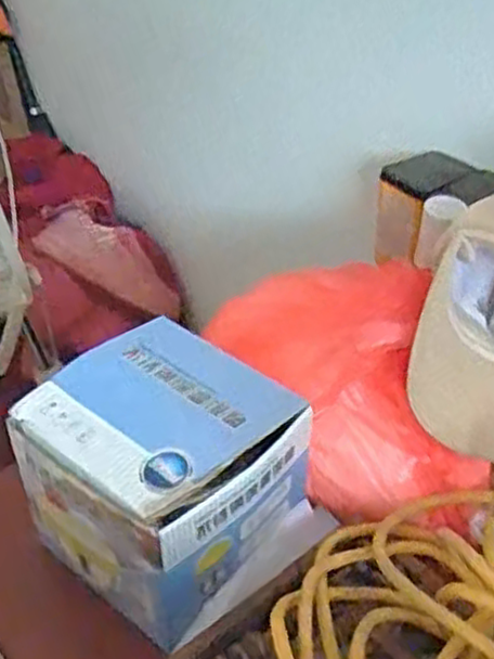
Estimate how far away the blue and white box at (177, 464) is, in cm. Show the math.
Edge pixels: (73, 360), (260, 575)
True span ≈ 19.5 cm
Span in pixels = sqrt((260 - 73)^2 + (575 - 360)^2) = 285 px
Focal length ≈ 800 px
Depth = focal length * true span / span in pixels = 800 * 19.5 / 285 = 54.7 cm
